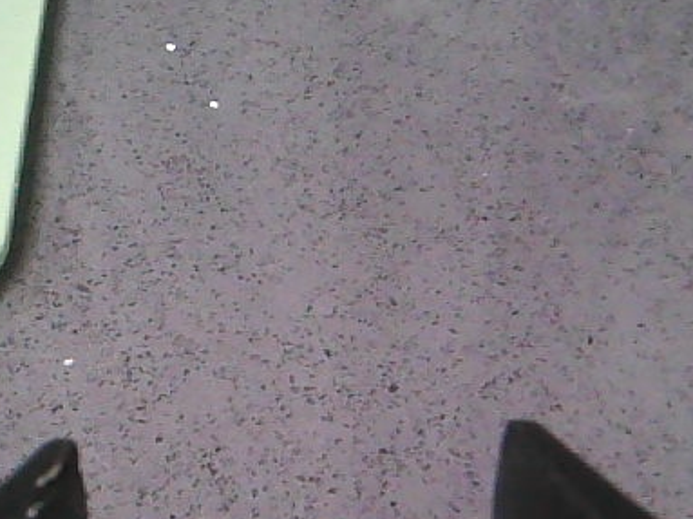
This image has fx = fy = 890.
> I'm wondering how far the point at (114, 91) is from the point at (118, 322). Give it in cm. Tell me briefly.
13.1 cm
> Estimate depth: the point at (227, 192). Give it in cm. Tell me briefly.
Looks like 37.0 cm.
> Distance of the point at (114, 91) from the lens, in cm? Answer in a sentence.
The depth is 40.9 cm.
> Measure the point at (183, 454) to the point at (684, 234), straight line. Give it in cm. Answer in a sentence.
It comes to 20.9 cm.
